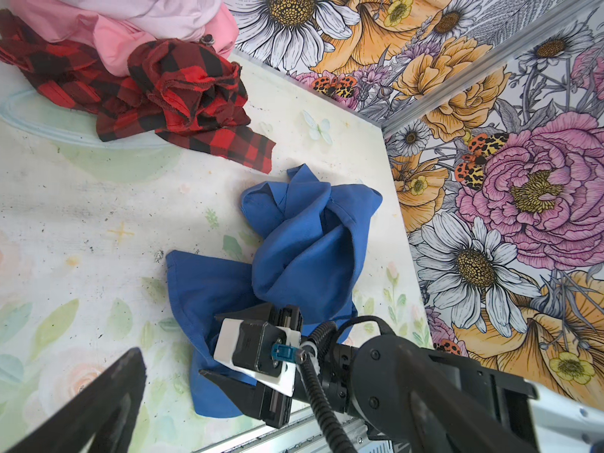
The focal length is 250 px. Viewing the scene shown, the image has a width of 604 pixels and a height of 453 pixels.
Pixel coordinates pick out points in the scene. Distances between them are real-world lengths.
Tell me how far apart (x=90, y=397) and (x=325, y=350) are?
21.6 cm

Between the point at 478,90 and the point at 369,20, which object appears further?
the point at 478,90

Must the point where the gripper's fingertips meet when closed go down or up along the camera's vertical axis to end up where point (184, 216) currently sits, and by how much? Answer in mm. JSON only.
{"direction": "up", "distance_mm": 63}

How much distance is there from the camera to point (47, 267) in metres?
0.272

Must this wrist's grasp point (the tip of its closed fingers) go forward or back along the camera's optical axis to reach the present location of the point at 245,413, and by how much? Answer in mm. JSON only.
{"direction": "forward", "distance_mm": 134}

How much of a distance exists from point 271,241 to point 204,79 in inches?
8.76

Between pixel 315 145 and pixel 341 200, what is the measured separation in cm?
27.0

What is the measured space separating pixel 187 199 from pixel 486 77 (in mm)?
905

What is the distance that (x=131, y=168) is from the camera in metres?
0.362

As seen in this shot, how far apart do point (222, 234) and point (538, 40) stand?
0.923 m

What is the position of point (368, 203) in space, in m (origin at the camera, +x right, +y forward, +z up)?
(0.121, 0.498, 0.042)

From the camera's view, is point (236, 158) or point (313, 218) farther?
point (236, 158)

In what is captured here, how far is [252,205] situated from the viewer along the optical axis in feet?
1.513

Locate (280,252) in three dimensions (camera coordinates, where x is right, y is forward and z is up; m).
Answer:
(-0.036, 0.393, -0.036)

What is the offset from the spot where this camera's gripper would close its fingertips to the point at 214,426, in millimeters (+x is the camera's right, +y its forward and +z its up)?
(-113, 258, -215)

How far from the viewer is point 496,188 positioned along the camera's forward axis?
2.529 ft

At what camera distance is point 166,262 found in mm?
360

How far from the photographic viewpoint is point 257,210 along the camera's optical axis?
464mm

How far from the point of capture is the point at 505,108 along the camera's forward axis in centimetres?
76.6

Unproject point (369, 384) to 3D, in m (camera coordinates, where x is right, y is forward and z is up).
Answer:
(0.044, 0.180, -0.099)

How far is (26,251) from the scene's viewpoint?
263mm

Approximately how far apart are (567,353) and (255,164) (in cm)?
80.3

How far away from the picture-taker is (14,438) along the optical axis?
0.749ft

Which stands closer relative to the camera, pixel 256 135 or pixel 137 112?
pixel 137 112

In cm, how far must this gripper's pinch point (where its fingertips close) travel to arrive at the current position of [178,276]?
29.5

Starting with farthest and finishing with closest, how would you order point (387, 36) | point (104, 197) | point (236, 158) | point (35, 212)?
point (387, 36) → point (236, 158) → point (104, 197) → point (35, 212)

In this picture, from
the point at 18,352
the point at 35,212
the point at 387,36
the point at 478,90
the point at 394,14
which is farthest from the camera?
the point at 478,90
